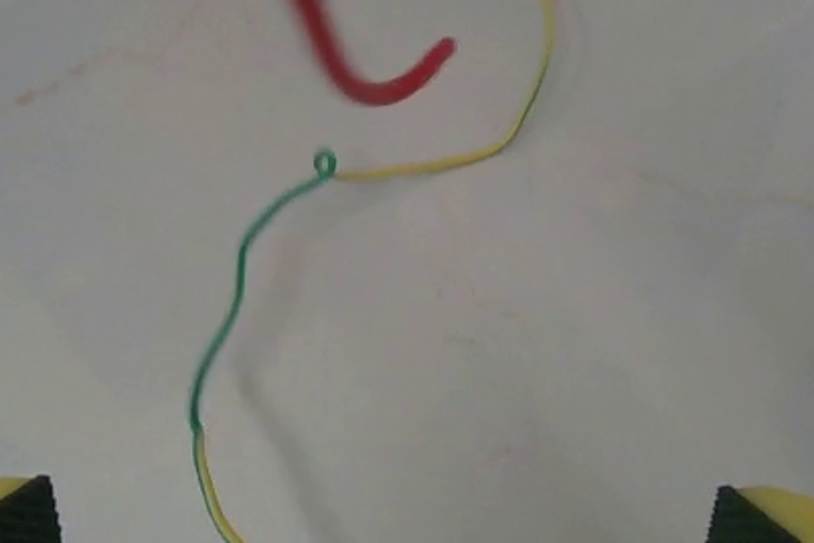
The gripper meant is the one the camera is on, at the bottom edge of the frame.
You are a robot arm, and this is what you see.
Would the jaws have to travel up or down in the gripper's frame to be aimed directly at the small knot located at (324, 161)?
down
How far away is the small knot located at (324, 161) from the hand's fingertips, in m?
about 0.204 meters
